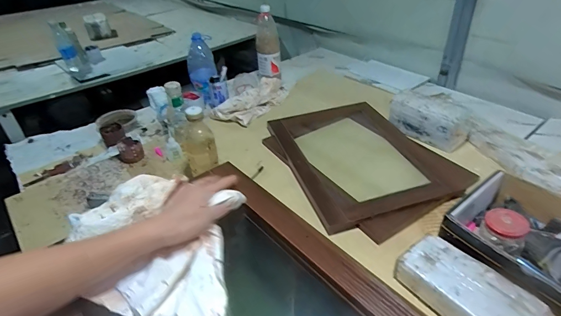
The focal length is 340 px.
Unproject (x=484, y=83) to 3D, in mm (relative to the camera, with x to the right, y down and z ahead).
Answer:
(722, -265, 1214)

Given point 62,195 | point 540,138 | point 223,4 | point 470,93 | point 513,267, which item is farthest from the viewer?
point 223,4

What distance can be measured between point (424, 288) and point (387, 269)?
0.102 m

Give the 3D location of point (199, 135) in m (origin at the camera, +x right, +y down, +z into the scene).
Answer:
(-0.191, -0.052, 0.802)

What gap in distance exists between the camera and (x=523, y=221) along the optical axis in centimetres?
59.3

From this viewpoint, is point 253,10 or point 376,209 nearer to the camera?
point 376,209

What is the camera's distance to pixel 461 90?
128.8cm

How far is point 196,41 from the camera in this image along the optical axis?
1.176 m

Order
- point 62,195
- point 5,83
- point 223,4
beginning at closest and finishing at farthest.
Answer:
1. point 62,195
2. point 5,83
3. point 223,4

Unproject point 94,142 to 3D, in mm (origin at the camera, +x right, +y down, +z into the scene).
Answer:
(-598, -49, 1100)

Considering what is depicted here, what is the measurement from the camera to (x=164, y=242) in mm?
454

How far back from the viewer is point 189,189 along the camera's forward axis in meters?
0.541

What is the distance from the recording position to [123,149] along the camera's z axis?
3.341ft

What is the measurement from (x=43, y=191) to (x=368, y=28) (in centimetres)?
163.0

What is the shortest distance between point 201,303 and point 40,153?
3.139ft

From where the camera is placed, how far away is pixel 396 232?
734mm

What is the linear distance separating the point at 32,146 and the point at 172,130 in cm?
49.1

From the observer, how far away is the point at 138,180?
56.0 cm

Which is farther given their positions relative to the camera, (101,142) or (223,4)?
(223,4)

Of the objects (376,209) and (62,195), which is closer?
(376,209)

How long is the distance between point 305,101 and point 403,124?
38.4 cm

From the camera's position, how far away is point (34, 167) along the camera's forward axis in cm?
105.6

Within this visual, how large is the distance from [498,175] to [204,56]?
1007mm
